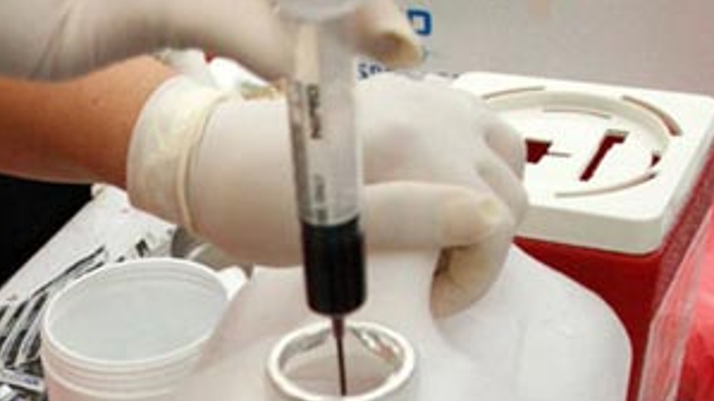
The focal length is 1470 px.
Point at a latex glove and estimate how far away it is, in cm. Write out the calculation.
Pixel: (404, 175)
Edges: (132, 156), (524, 194)
Size in the image = √((524 − 132)² + (194 − 156)²) = 394 px
True size ≈ 16.3 cm
Depth = focal length × true size / size in the image = 1470 × 16.3 / 394 = 60.8 cm
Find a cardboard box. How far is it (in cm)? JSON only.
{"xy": [605, 15], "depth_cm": 96.1}
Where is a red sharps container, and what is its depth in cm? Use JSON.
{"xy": [622, 249], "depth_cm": 59.9}
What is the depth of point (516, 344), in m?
0.56
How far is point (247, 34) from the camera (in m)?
0.49
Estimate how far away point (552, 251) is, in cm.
61.4
